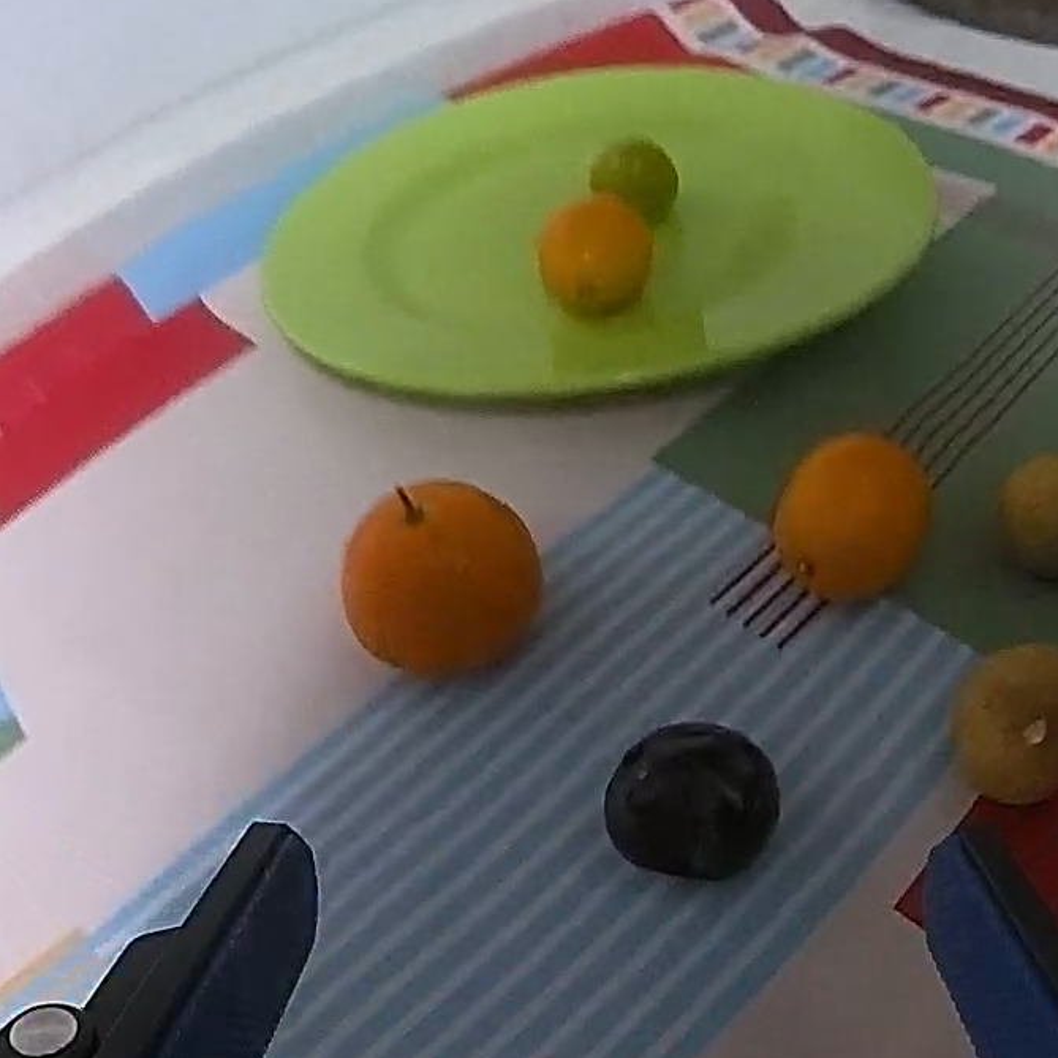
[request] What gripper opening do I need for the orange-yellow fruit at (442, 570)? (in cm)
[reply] about 3.8 cm
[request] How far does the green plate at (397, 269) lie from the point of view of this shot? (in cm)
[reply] about 29.8 cm
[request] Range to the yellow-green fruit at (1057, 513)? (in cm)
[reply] about 17.9 cm
